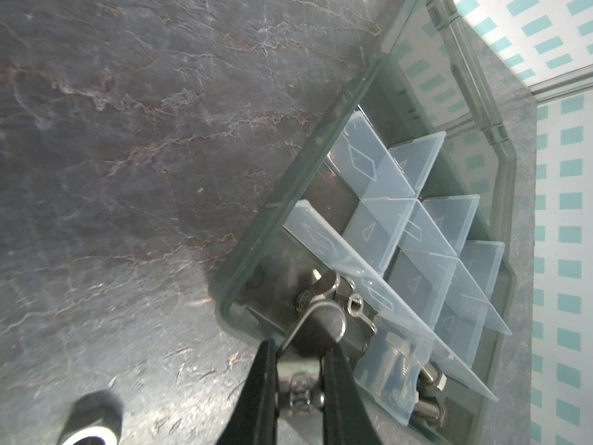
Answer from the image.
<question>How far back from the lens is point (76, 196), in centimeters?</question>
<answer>about 12.5 centimeters</answer>
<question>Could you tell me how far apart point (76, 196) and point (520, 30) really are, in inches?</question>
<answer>about 23.8 inches</answer>
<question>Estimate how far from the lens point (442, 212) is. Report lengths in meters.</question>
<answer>about 0.241 meters</answer>
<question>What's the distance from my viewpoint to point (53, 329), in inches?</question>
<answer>about 4.8 inches</answer>
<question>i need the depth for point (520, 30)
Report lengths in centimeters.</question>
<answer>about 38.6 centimeters</answer>
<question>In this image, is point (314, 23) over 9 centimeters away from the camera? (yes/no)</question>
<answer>yes</answer>
